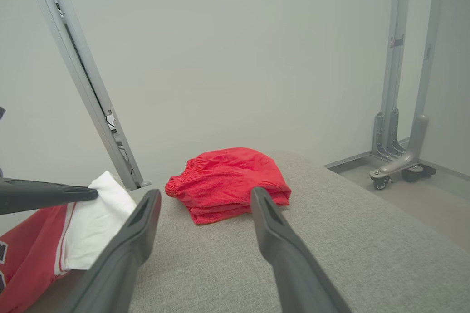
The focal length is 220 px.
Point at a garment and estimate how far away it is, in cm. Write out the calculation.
Pixel: (222, 174)
Endpoints: (171, 196), (279, 170)
Size in the image = sqrt((279 - 171)^2 + (196 - 170)^2) = 111 px
Real size: about 15.5 cm
Depth = focal length * real size / size in the image = 220 * 15.5 / 111 = 30.7 cm
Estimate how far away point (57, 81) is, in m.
0.61
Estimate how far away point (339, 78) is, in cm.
78.6
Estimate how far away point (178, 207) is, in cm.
36.4
